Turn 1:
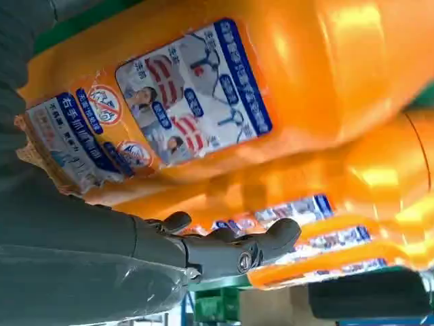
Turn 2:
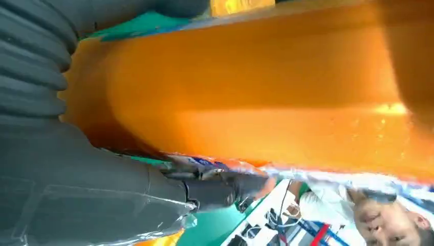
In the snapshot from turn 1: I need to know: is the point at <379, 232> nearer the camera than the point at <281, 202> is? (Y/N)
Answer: N
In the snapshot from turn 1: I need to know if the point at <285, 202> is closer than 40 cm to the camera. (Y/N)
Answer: Y
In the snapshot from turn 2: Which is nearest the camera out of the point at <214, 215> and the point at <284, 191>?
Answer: point at <214, 215>
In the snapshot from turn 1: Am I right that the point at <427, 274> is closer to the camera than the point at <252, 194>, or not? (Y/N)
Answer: N
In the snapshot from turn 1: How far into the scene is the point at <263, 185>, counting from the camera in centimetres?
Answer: 20.7
